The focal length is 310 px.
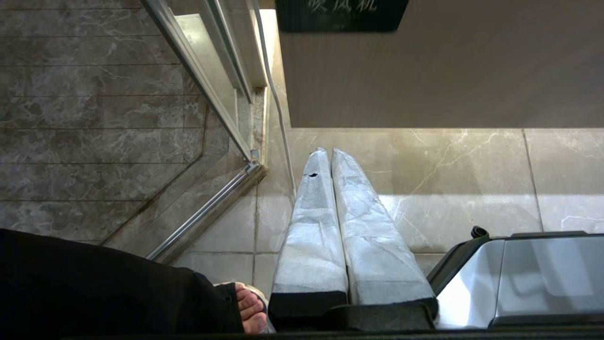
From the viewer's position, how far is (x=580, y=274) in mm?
327

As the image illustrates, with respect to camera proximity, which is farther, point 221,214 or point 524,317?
point 221,214

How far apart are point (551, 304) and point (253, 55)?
507mm

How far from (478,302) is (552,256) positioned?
0.333 feet

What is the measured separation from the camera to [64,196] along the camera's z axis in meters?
0.556

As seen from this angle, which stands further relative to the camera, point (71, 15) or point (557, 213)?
point (71, 15)

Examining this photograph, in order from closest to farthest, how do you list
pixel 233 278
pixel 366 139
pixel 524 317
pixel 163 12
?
1. pixel 163 12
2. pixel 524 317
3. pixel 233 278
4. pixel 366 139

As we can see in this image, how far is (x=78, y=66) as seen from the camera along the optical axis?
63.4 centimetres

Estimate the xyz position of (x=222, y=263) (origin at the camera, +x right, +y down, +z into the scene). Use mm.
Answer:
(-137, 160, 540)

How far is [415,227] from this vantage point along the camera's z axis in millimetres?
559

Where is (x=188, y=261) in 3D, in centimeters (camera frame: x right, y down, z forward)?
(-19.6, 15.7, 53.6)

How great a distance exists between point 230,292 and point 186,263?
105 mm

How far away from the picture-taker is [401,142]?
60.7 cm

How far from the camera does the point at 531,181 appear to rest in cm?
58.2

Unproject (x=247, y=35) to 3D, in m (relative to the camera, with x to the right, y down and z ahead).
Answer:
(-0.076, -0.201, 0.449)

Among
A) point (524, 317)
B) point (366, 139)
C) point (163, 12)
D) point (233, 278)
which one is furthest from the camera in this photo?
point (366, 139)

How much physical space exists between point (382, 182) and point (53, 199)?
60.9cm

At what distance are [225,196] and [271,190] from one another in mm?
86

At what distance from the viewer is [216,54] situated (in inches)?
16.02

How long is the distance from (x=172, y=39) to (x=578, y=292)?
46.5 cm

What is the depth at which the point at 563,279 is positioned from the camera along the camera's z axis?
1.069 feet

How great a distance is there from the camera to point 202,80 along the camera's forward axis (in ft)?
0.933

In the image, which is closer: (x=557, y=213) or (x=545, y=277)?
(x=545, y=277)
